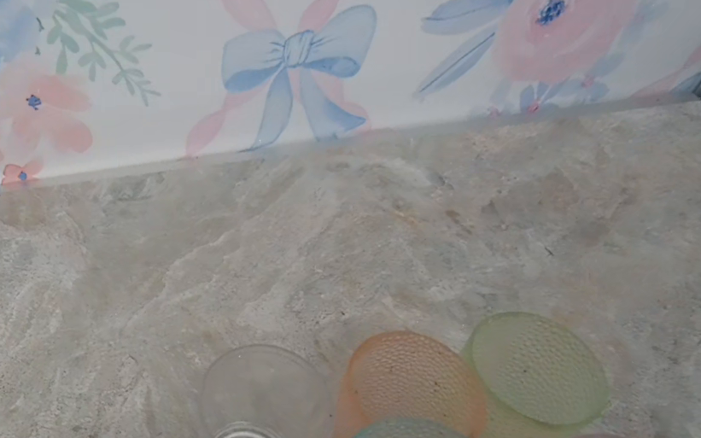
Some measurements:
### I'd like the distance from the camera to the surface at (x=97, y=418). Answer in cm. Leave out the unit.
34.3

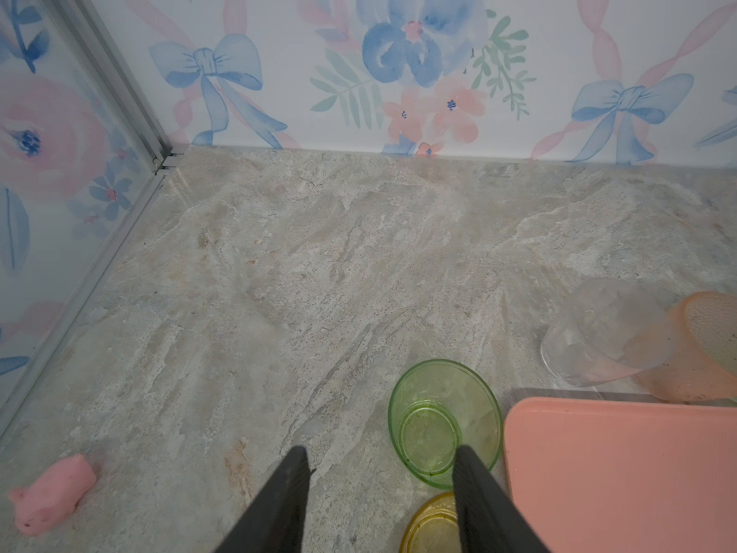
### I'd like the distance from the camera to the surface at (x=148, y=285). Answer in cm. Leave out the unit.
35.4

